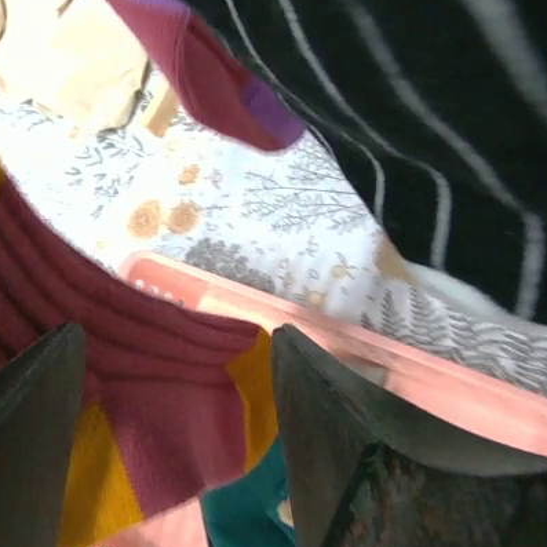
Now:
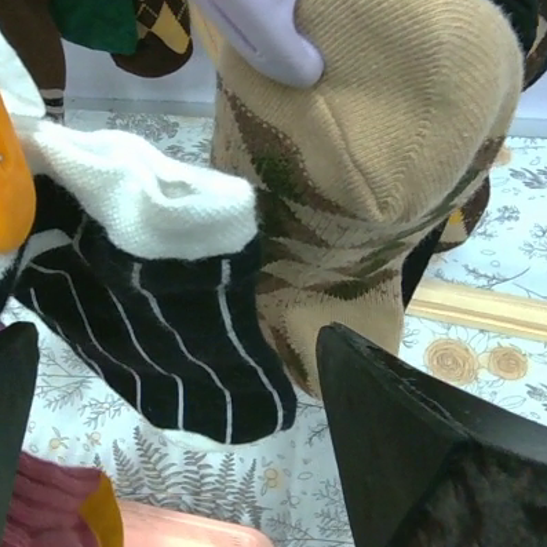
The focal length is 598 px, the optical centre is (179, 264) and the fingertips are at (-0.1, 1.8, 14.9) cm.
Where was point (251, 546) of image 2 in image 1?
out of view
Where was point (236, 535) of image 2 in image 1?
out of view
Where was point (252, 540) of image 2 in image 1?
out of view
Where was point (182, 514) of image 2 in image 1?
[499, 382]
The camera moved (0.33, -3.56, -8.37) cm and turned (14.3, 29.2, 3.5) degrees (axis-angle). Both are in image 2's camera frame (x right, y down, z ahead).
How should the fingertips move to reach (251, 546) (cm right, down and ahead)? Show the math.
In image 1: out of view, so can't triangulate
Depth ≈ 34.6 cm
Right of the camera = (x - centre x) · depth / focal length = (251 - 179) · 34.6 / 598 = 4.2 cm
Down from the camera = (y - centre y) · depth / focal length = (546 - 264) · 34.6 / 598 = 16.3 cm
Offset = (right, down, depth) - fingertips = (4.2, 16.3, 34.6) - (-0.1, 1.8, 14.9) = (4.3, 14.5, 19.7) cm
Is that point where the fingertips would close? no
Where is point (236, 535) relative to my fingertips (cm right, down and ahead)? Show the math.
In image 1: out of view, so can't triangulate
Depth ≈ 34.5 cm
Right of the camera = (x - centre x) · depth / focal length = (236 - 179) · 34.5 / 598 = 3.3 cm
Down from the camera = (y - centre y) · depth / focal length = (535 - 264) · 34.5 / 598 = 15.6 cm
Offset = (right, down, depth) - fingertips = (3.3, 15.6, 34.5) - (-0.1, 1.8, 14.9) = (3.4, 13.8, 19.6) cm
Is that point where the fingertips would close? no
